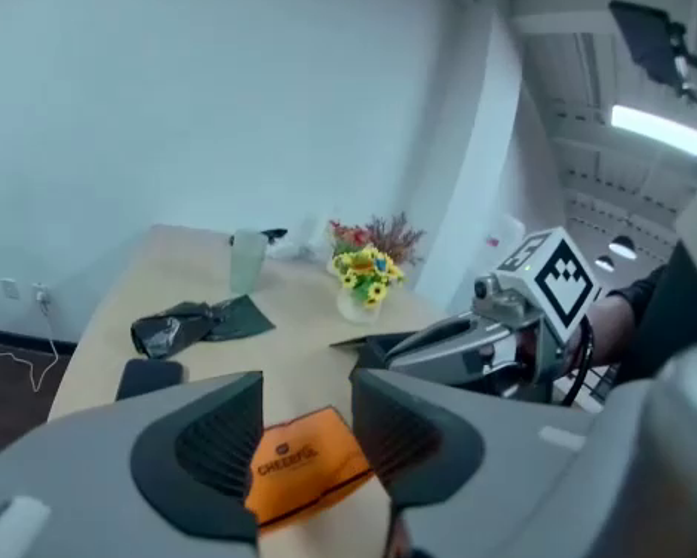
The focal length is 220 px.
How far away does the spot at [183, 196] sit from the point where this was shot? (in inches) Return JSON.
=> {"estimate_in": 26.4}
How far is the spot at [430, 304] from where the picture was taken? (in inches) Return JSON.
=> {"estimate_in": 34.2}
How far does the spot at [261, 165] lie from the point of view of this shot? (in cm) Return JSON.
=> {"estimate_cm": 78.9}
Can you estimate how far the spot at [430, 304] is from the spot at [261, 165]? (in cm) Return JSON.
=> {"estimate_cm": 86.8}
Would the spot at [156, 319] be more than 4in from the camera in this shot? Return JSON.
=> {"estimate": true}
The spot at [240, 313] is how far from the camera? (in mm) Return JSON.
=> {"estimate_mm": 409}
